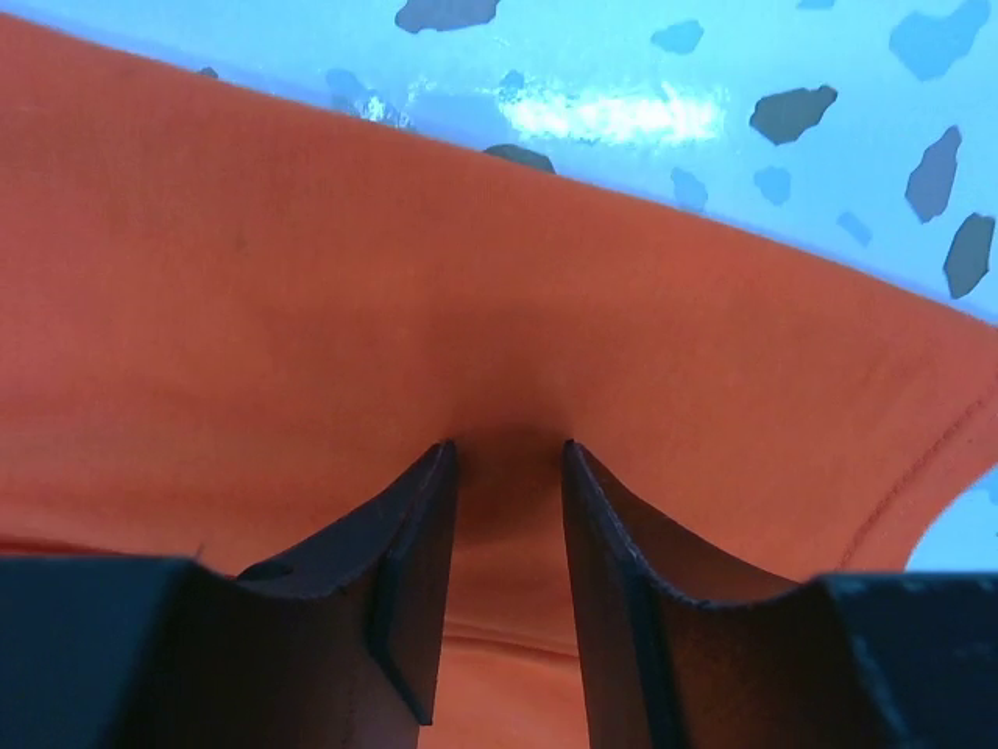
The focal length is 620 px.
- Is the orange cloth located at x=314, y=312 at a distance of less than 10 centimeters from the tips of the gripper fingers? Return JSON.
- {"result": true}
